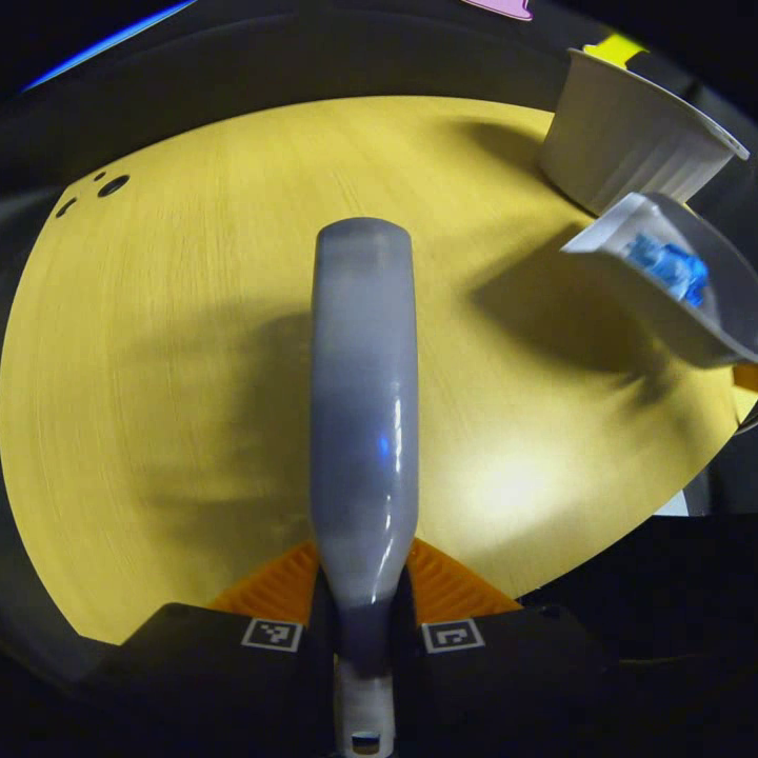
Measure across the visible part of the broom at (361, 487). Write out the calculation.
Physical size ≈ 3.6 cm
Endpoints: (310, 487), (418, 487)
Size in pixels = 418 - 310 = 108 px
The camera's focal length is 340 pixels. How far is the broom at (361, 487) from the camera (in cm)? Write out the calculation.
Distance = focal length · physical size / size in pixels = 340 · 3.6 / 108 = 11.3 cm
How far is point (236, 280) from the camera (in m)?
0.22
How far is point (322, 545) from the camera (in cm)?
10.0
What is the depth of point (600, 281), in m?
0.23
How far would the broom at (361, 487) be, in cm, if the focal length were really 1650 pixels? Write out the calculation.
Distance = focal length · physical size / size in pixels = 1650 · 3.6 / 108 = 55.0 cm
